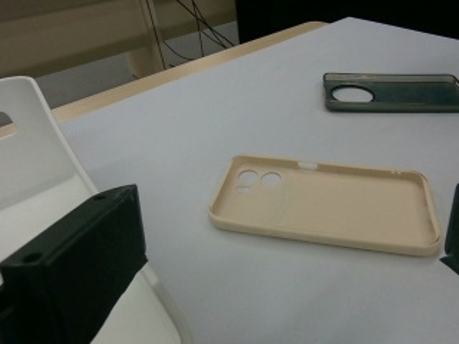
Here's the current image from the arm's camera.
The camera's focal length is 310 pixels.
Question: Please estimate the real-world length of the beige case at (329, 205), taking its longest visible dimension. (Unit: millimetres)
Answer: 174 mm.

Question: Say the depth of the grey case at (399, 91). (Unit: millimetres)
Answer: 385 mm.

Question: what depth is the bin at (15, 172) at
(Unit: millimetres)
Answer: 263 mm.

